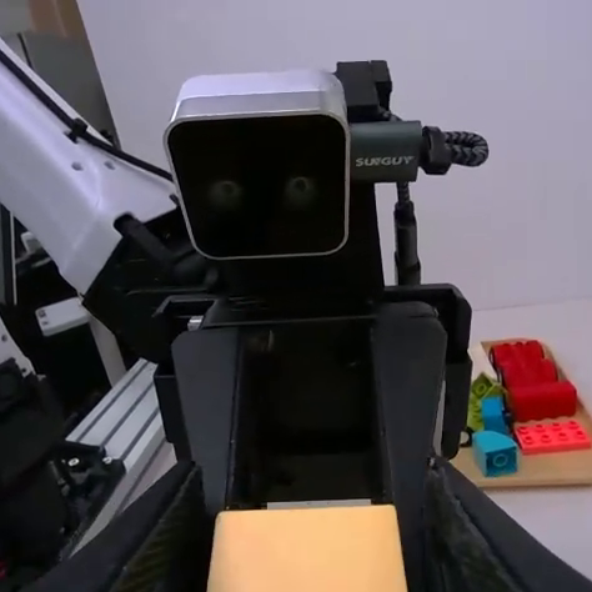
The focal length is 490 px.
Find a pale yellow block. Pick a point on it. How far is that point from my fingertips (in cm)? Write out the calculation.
Where the fingertips would meet: pixel (312, 485), depth: about 9.5 cm
Pale yellow block: pixel (305, 552), depth: about 7.8 cm
Ahead = object depth - fingertip depth = 7.8 - 9.5 = -1.7 cm
Right of the fingertips: about -0.1 cm
Down from the fingertips: about 0.5 cm
Straight-line distance = sqrt(ahead^2 + right^2 + down^2) = sqrt((-1.7)^2 + (-0.1)^2 + 0.5^2) = 1.8 cm
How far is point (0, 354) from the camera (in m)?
0.358
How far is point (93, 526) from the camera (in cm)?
44.7
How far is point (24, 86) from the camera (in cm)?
25.3
